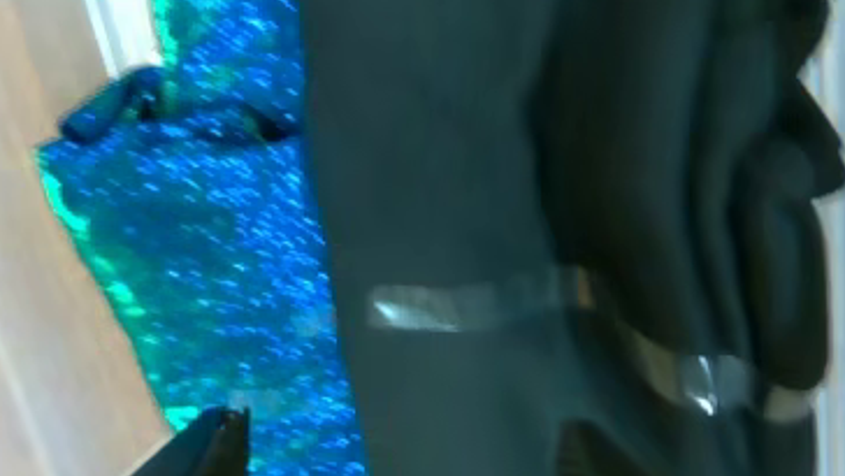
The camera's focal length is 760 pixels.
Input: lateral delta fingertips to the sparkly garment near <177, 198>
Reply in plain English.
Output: Seen from the wrist camera, the sparkly garment near <177, 198> is offset from the fingertips by 0.068 m left.
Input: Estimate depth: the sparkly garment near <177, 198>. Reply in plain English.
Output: From the look of it, the sparkly garment near <177, 198> is 0.236 m from the camera.
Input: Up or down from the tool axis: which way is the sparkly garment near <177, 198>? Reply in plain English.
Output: For pointing at the sparkly garment near <177, 198>, the required vertical shift in the gripper's own frame is down.
